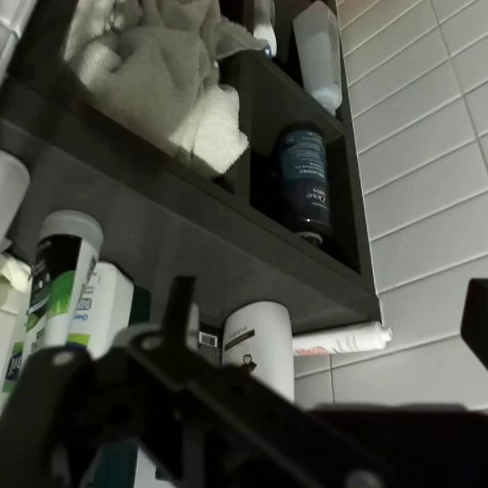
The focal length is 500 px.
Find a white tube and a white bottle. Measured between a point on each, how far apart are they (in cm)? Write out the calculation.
White tube: at (364, 336), depth ~ 53.3 cm
White bottle: at (316, 28), depth ~ 81.5 cm
Offset in the image plane ~ 45.3 cm
Depth offset = 81.5 - 53.3 = 28.2 cm
Total distance = sqrt(offset in the image plane**2 + depth offset**2) = sqrt(45.3**2 + 28.2**2) = 53.4 cm
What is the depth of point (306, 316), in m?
0.545
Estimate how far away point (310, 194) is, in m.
0.624
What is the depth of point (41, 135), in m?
0.327
